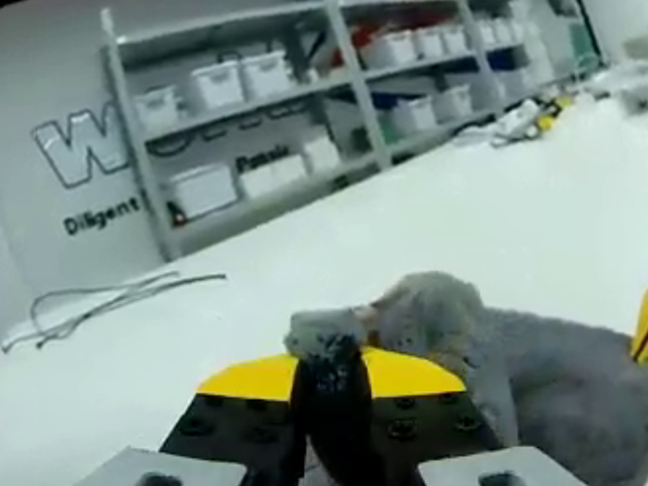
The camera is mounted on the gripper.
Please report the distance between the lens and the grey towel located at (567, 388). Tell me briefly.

Its depth is about 0.20 m.

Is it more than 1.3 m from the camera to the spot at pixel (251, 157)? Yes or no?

Yes.

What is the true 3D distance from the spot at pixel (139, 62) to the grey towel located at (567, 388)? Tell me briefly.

Estimated: 2.85 m.

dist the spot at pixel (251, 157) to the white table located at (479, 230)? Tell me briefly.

About 2.55 m, straight-line.

